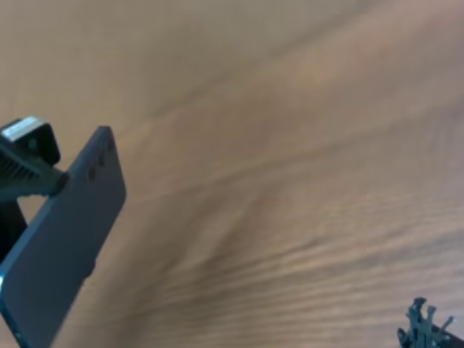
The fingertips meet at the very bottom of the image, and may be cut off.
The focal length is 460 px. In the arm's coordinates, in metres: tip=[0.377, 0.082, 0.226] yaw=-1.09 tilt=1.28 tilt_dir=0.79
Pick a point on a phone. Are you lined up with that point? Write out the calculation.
Phone: pixel (62, 241)
Spot straight below the gripper: below the picture
Offset right in the picture ≈ -0.165 m
Offset up in the picture ≈ 0.127 m
Picture right, in the arm's axes = (cos(yaw), sin(yaw)) = (cos(-1.09), sin(-1.09)) = (0.462, -0.887)
Picture up, in the arm's axes = (-sin(yaw), cos(yaw)) = (0.887, 0.462)
Move = offset right × picture right + offset up × picture up = -0.165 × (0.462, -0.887) + 0.127 × (0.887, 0.462) = (0.036, 0.205) m
Goal = tip + move = (0.377, 0.082) + (0.036, 0.205) = (0.413, 0.287) m
Length of the move = √(0.036² + 0.205²) = 0.208 m
Lined up (within 0.02 m)? 0.208 ≥ 0.02, so no
